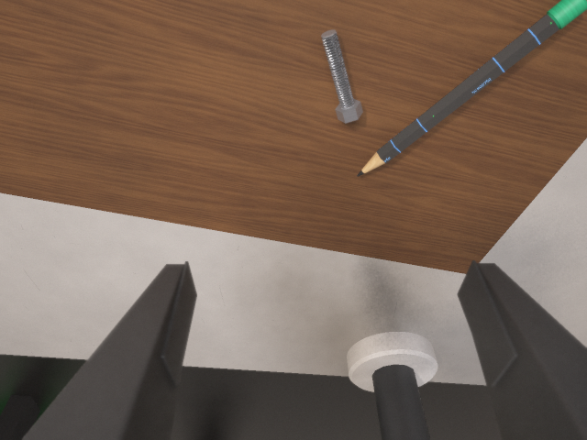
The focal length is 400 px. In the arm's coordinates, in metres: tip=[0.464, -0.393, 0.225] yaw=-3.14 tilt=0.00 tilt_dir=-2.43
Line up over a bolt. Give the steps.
Bolt: at (340, 79)
Going straight down, the gripper lands at: (309, 70)
Offset right in the image: about 0.016 m
Offset up in the image: about -0.001 m
Image right, in the arm's axes = (cos(yaw), sin(yaw)) = (cos(-3.14), sin(-3.14)) = (-1.000, -0.002)
Image up, in the arm's axes = (-sin(yaw), cos(yaw)) = (0.002, -1.000)
Move = offset right * image right + offset up * image up = 0.016 * (-1.000, -0.002) + (-0.001) * (0.002, -1.000) = (-0.016, 0.001) m
Goal = tip + move = (0.464, -0.393) + (-0.016, 0.001) = (0.448, -0.392) m
Distance to move = sqrt((-0.016)^2 + 0.001^2) = 0.016 m
Already lined up (within 0.02 m)? 0.016 < 0.02, so yes
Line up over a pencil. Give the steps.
Pencil: at (480, 79)
Going straight down, the gripper lands at: (309, 70)
Offset right in the image: about 0.088 m
Offset up in the image: about -0.001 m
Image right, in the arm's axes = (cos(yaw), sin(yaw)) = (cos(-3.14), sin(-3.14)) = (-1.000, -0.002)
Image up, in the arm's axes = (-sin(yaw), cos(yaw)) = (0.002, -1.000)
Move = offset right * image right + offset up * image up = 0.088 * (-1.000, -0.002) + (-0.001) * (0.002, -1.000) = (-0.088, 0.001) m
Goal = tip + move = (0.464, -0.393) + (-0.088, 0.001) = (0.376, -0.392) m
Distance to move = sqrt((-0.088)^2 + 0.001^2) = 0.088 m
Already lined up (within 0.02 m)? 0.088 >= 0.02, so no
